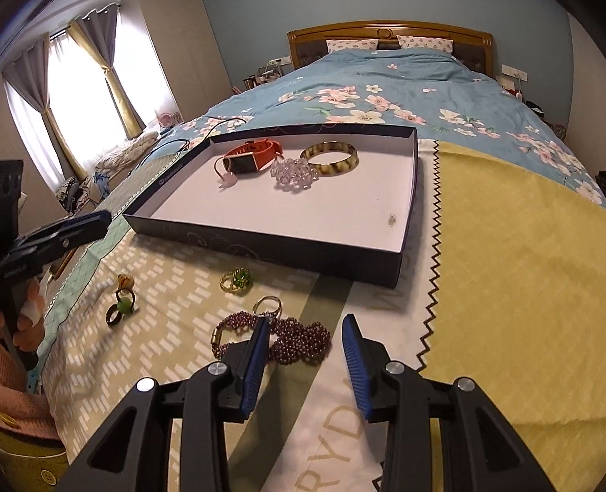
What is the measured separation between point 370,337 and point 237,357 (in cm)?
7.3

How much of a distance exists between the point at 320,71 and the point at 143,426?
5.722ft

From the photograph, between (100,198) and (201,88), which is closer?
(100,198)

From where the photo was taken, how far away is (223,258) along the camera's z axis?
187 mm

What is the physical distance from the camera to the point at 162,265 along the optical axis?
0.200m

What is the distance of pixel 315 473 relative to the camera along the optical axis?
0.248 feet

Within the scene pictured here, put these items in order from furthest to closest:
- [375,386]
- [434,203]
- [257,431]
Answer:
[434,203]
[257,431]
[375,386]

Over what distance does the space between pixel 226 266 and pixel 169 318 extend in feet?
0.199

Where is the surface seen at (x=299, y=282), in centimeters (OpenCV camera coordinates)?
(-0.2, 2.3, 15.6)

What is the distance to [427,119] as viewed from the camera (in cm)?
53.2

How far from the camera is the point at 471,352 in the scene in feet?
0.321

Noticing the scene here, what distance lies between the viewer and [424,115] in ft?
1.838

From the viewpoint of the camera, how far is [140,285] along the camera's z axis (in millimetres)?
189

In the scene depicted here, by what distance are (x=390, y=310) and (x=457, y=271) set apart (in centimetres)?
5.5

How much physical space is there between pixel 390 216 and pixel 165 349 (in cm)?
19.3

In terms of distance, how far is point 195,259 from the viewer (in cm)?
19.5

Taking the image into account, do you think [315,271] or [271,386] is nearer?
[271,386]

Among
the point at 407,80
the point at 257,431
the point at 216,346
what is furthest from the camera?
the point at 407,80

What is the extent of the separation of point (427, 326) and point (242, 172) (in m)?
0.245

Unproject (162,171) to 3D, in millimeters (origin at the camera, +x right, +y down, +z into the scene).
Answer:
(-261, -144, 386)

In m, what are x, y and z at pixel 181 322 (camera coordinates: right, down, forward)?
(-0.087, 0.054, 0.153)

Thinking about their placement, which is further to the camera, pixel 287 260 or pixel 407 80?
pixel 407 80

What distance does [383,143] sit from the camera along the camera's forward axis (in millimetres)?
246
